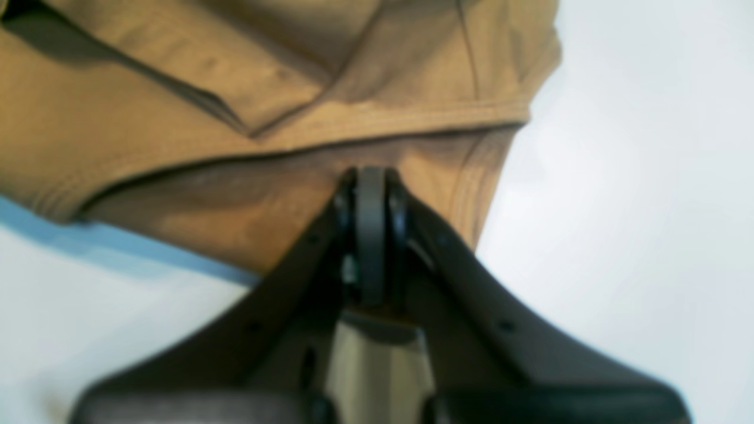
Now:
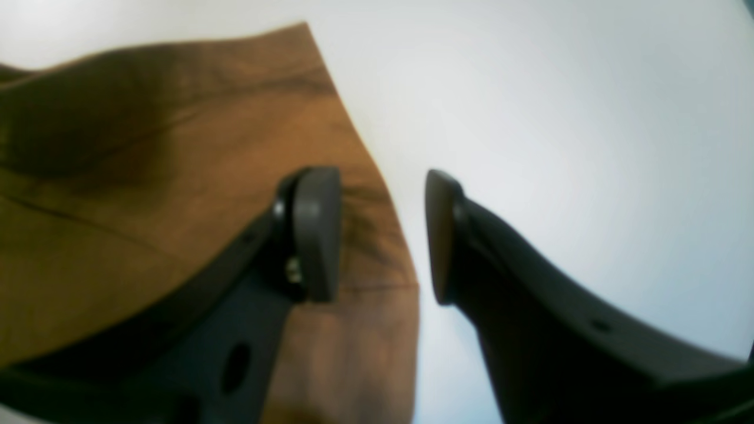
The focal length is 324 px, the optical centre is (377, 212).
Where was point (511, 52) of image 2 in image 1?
out of view
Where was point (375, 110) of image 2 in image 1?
out of view
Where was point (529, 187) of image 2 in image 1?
out of view
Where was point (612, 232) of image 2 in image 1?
out of view
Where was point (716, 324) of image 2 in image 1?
out of view
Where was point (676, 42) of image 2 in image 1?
out of view
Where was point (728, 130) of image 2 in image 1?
out of view
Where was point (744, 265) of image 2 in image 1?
out of view
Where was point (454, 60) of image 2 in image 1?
out of view
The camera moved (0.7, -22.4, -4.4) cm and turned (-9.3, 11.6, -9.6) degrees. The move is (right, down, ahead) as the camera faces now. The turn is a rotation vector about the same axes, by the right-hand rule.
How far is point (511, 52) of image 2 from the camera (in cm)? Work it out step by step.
Match in image 1: out of view, so can't triangulate
Depth ≈ 20.0 cm
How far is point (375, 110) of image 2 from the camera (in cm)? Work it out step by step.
Match in image 1: out of view, so can't triangulate
Depth ≈ 17.4 cm
